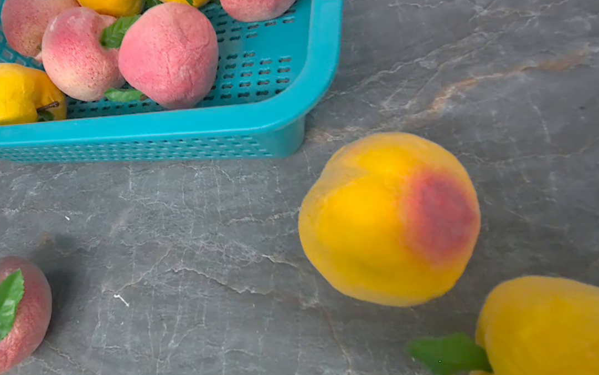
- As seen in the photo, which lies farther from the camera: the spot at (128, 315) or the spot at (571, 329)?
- The spot at (128, 315).
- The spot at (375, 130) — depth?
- 10.1 in.
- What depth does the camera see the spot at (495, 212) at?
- 8.9 in.
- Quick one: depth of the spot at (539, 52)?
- 10.0 in.
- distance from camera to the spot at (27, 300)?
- 8.6 in.
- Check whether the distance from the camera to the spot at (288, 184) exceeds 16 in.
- No.
